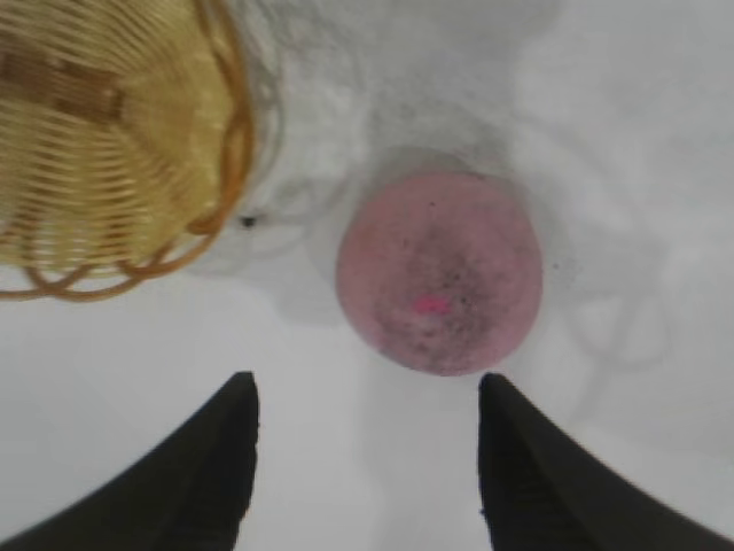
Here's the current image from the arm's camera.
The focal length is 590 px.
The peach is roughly 6.1 cm across.
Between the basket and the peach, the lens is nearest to the peach.
